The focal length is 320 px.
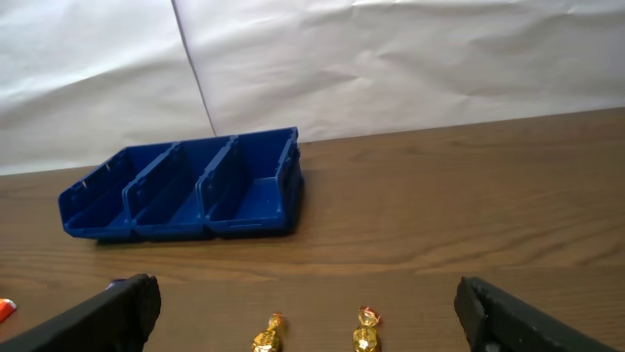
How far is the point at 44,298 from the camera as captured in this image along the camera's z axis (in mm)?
363

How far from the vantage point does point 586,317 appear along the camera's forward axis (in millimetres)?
244

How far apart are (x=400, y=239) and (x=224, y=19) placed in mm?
430

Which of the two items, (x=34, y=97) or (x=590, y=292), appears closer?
(x=590, y=292)

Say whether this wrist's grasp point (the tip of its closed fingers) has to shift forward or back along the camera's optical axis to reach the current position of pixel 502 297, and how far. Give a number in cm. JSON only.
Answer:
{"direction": "back", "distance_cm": 1.8}

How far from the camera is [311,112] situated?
57.1 cm

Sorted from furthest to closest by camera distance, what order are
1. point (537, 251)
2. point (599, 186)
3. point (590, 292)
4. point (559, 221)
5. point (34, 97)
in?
1. point (34, 97)
2. point (599, 186)
3. point (559, 221)
4. point (537, 251)
5. point (590, 292)

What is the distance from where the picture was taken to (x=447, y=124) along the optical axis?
584 millimetres

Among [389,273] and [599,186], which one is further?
[599,186]

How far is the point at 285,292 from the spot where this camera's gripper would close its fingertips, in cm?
23.1

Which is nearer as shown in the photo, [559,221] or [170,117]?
[559,221]

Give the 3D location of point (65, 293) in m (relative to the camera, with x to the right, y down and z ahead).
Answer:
(-0.281, 0.131, 0.364)

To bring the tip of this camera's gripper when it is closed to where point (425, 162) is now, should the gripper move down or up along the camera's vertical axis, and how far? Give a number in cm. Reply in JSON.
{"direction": "up", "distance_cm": 5.5}

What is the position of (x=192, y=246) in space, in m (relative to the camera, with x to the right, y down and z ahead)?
(-0.148, 0.085, 0.400)

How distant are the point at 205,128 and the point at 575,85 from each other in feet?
2.15

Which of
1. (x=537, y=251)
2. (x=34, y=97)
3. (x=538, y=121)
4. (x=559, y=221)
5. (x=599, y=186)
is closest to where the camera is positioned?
(x=537, y=251)

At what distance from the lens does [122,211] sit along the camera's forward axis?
0.48 meters

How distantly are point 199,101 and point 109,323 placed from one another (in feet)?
1.83

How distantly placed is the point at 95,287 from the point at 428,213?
39.7cm

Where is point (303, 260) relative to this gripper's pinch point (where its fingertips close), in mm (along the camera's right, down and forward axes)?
(-9, 58, 249)

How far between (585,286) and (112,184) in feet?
1.87

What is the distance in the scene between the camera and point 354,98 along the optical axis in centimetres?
55.0

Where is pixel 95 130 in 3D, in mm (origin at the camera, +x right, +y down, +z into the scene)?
(-439, -99, 647)

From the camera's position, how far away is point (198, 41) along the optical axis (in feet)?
1.74

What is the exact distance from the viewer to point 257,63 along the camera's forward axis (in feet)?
1.76

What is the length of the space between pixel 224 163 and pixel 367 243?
0.21 metres

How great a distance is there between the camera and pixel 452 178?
0.44m
